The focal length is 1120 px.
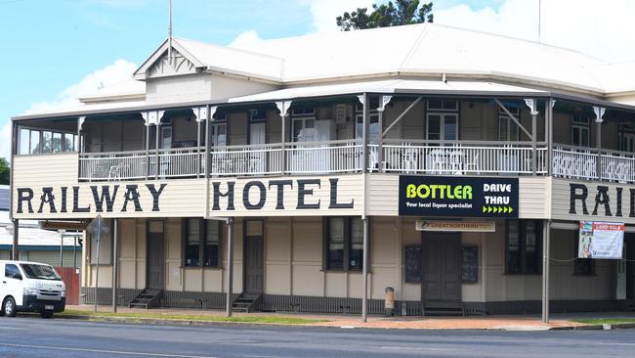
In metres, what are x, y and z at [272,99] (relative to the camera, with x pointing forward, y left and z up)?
(32.28, 1.31, 2.30)

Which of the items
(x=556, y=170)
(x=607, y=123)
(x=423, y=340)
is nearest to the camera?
(x=423, y=340)

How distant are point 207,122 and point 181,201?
265 centimetres

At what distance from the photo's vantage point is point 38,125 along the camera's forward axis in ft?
129

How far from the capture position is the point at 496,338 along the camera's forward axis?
23.8 m

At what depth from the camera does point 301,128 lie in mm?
34969

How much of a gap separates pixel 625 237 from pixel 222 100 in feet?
46.4

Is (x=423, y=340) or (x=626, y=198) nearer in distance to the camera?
(x=423, y=340)

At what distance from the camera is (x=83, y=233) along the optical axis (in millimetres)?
41312

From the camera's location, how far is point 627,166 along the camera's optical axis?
108 feet

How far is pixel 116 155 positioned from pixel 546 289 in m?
14.9

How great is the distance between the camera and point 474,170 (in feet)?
102

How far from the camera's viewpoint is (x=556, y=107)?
1294 inches

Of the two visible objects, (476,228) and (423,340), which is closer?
(423,340)

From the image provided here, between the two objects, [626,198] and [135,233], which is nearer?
[626,198]

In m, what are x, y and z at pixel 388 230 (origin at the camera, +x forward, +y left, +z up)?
(33.22, -2.10, -1.52)

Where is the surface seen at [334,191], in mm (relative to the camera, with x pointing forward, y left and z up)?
(31141, -476, -340)

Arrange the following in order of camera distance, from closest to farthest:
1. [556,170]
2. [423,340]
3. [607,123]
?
[423,340] < [556,170] < [607,123]

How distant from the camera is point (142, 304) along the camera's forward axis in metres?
37.3

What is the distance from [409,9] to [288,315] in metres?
32.1

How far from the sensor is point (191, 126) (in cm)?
3741

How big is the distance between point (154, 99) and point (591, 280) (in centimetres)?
1520

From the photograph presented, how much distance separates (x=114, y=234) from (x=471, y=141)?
11.5 meters
